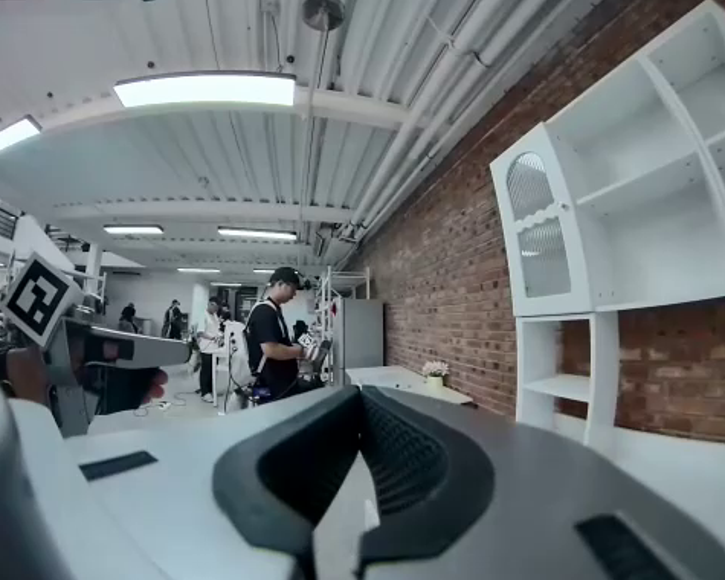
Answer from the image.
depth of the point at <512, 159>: 0.706 m
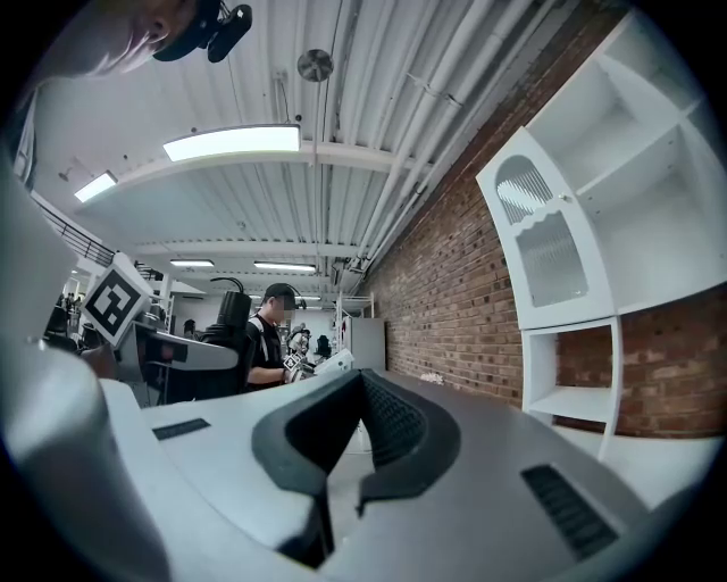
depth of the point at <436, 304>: 1.376 m
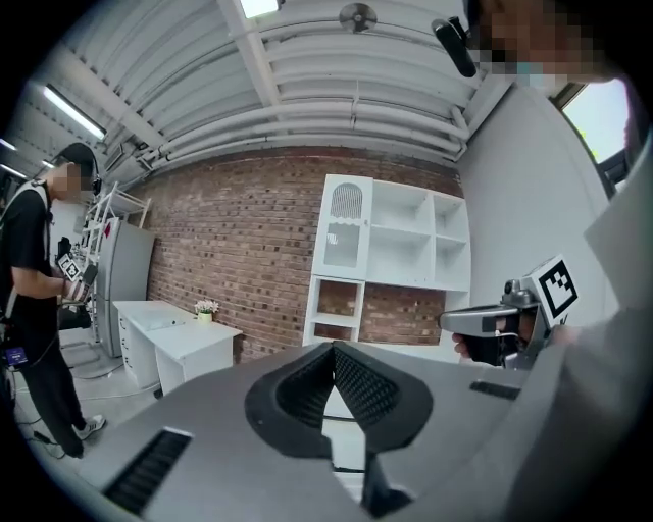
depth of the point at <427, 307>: 1.053 m
